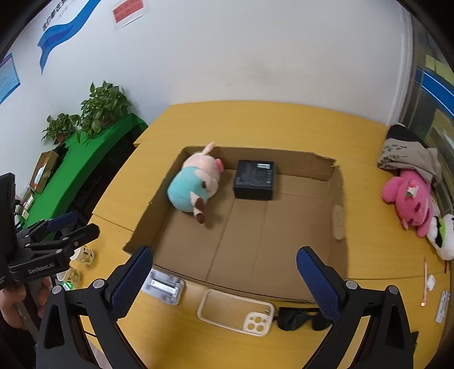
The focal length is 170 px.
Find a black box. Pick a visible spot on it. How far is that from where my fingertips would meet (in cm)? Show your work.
Where the fingertips would meet: pixel (227, 243), depth ≈ 12.9 cm
Black box: pixel (254, 179), depth ≈ 41.2 cm
Forward = object depth − fingertip depth = 41.2 − 12.9 = 28.3 cm
Right of the fingertips ≈ 6.9 cm
Down from the fingertips ≈ -7.3 cm
Distance = √(forward² + right² + down²) = √(28.3² + 6.9² + (-7.3)²) = 30.0 cm
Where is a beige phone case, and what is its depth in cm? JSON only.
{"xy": [237, 311], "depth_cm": 28.2}
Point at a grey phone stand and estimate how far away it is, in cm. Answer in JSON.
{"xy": [164, 285], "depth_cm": 33.0}
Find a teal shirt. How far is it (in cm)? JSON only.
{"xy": [196, 182], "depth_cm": 39.7}
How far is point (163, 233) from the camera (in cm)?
41.1
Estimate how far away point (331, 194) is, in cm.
38.4
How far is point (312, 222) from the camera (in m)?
0.360
